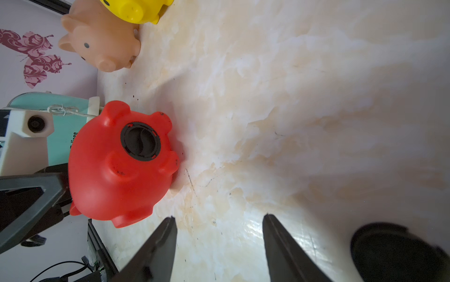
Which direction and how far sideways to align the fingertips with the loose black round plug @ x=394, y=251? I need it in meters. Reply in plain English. 0.083 metres right.
